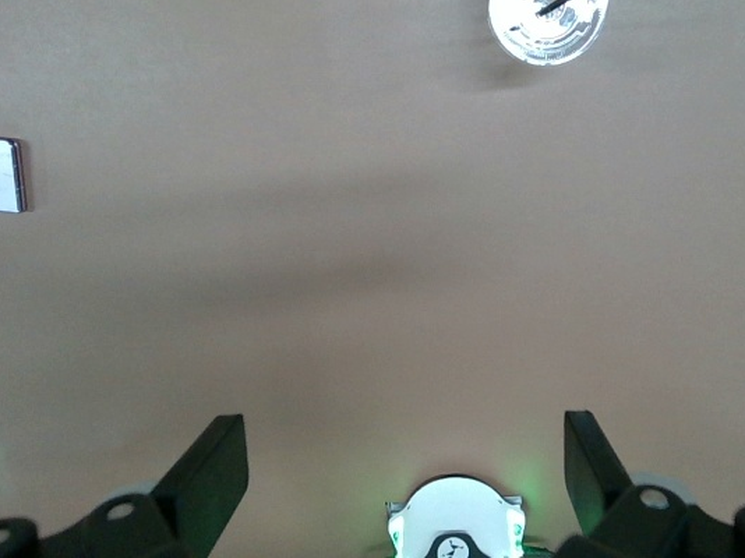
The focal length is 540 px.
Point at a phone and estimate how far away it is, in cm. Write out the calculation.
Position in the image: (7, 175)
Opposite edges: (9, 138), (9, 212)
Span in the image = 212 - 138 = 74 px
True span ≈ 8.8 cm
Depth = focal length · true span / span in the image = 540 · 8.8 / 74 = 64.2 cm
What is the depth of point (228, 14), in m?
0.582
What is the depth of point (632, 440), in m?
0.711
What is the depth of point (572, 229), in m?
0.638
